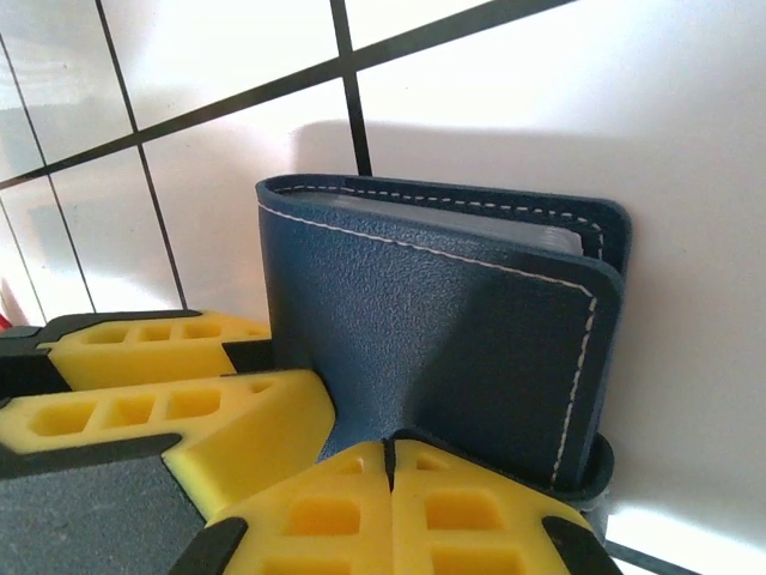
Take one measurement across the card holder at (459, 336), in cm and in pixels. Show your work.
True size ≈ 4.7 cm
Opposite edges: (419, 429), (446, 185)
Apparent size = √((446 - 419)² + (429 - 185)²) = 245 px
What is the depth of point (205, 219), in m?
0.149
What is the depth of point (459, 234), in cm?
7.3
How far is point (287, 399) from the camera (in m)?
0.100
